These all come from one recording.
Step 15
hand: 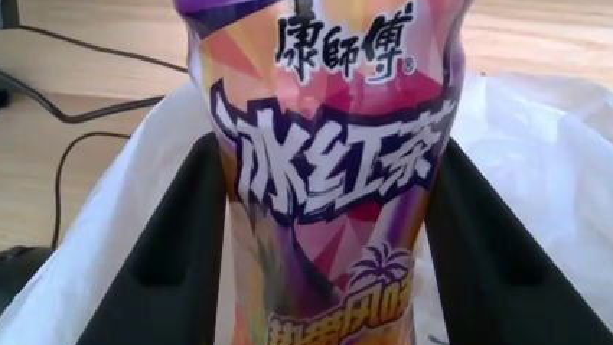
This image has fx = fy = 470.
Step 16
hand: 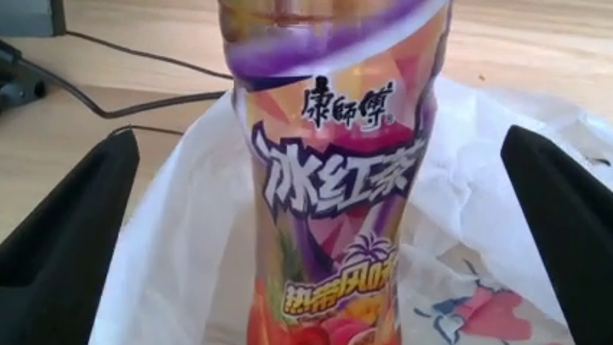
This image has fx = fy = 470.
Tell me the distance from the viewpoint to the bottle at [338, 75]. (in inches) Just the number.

4.3

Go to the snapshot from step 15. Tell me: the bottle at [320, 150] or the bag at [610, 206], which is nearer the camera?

bottle

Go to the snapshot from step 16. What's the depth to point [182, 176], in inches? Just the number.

6.7

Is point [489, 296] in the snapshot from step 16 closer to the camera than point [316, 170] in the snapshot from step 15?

no

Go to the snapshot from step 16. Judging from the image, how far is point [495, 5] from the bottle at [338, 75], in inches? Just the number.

13.0

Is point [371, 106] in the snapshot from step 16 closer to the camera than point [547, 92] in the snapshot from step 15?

yes

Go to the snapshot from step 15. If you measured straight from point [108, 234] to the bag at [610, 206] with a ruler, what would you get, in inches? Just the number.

7.8

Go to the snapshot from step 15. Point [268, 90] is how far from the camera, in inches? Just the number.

3.1

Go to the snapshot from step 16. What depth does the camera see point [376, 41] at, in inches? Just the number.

4.2

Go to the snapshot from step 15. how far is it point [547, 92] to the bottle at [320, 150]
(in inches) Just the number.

7.5

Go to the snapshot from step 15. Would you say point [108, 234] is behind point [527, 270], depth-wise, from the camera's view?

yes

